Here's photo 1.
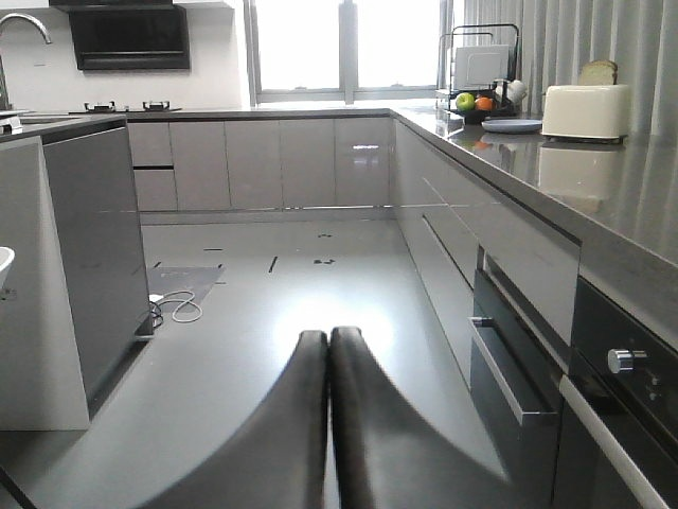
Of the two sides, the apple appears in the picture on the right.
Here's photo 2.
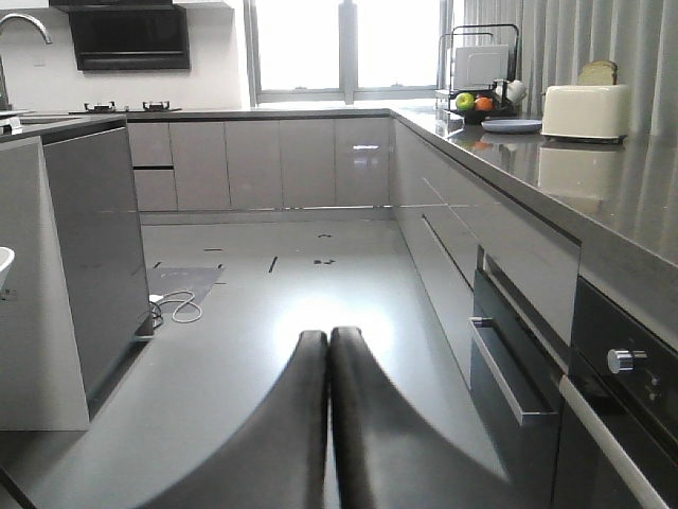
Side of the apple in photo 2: right.
